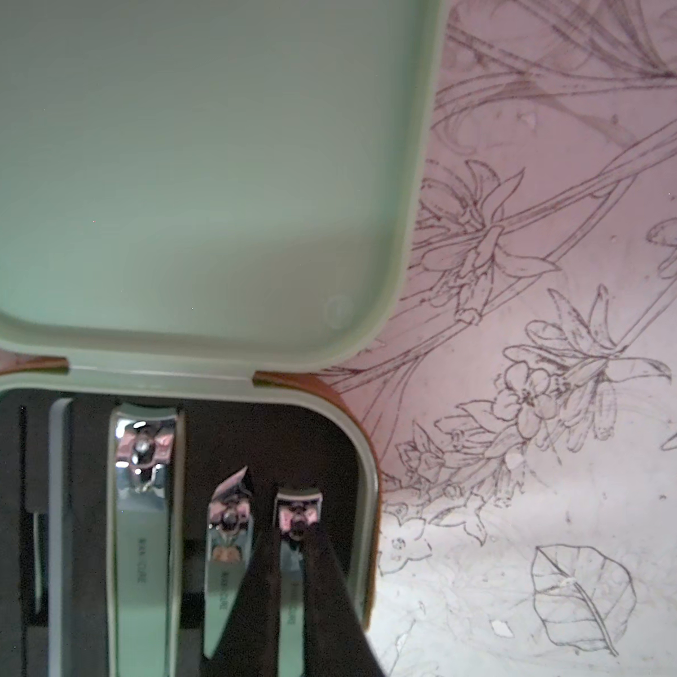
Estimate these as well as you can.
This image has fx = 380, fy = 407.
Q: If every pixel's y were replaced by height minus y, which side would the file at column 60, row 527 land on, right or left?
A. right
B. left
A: B
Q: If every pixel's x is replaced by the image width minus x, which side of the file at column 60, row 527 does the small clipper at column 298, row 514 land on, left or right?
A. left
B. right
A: A
